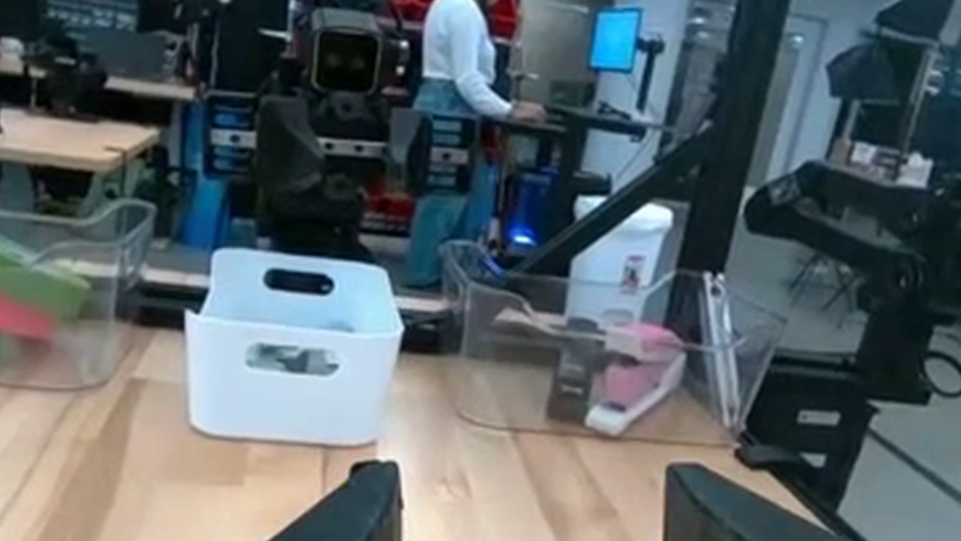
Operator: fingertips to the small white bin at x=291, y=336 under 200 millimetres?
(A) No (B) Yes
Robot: (A)
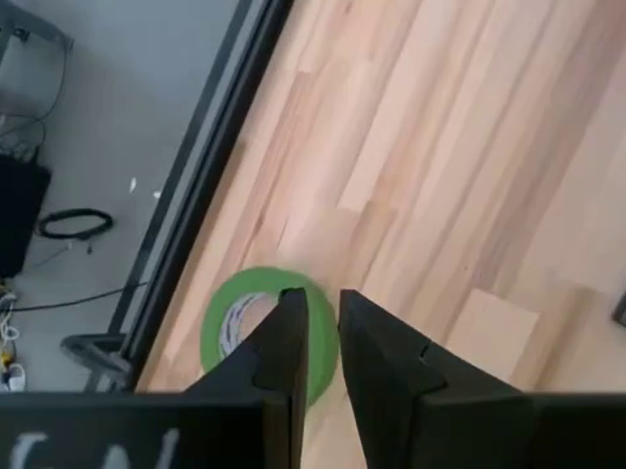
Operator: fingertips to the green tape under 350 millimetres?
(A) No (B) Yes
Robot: (B)
